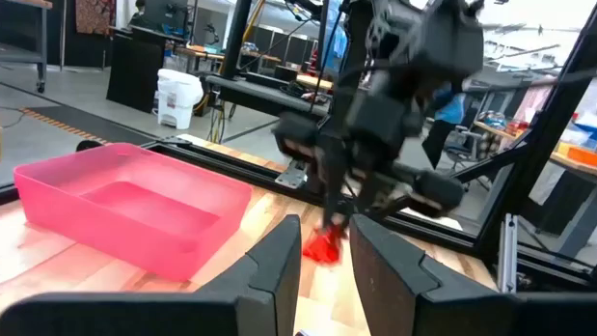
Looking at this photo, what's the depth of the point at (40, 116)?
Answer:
Depth: 299.3cm.
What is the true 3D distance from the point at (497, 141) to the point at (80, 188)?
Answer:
Straight line: 403.5cm.
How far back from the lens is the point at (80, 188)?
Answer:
That's 46.7cm.
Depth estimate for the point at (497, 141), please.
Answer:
It's 354.1cm away.
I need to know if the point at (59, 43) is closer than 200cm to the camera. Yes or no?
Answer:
No
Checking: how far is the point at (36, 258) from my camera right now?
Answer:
Roughly 33.7cm.
